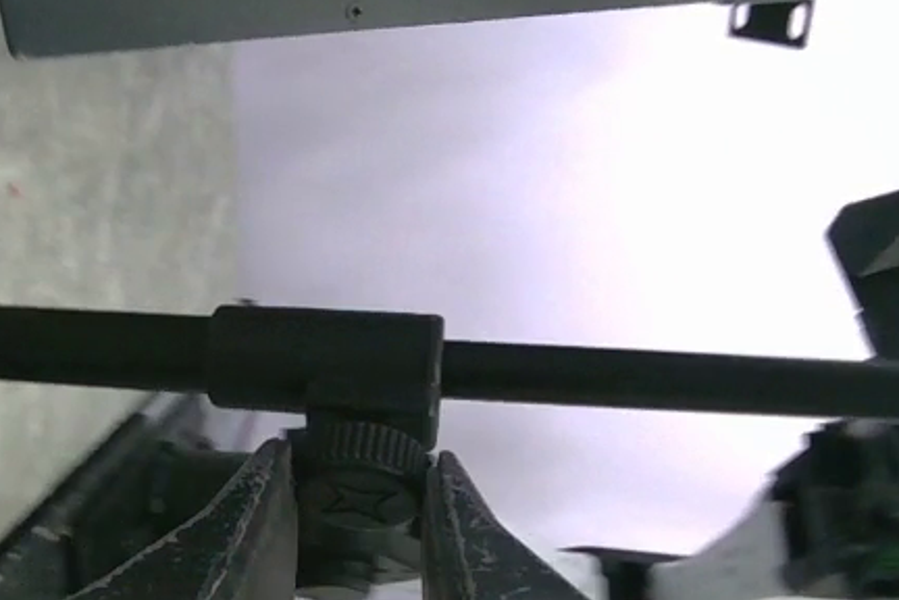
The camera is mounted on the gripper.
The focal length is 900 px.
[request] how far sideways is the pole at (x=687, y=382) from the tool tip
In centimeters, please. Just the number. Use signs: + is right.
[reply] 5.3
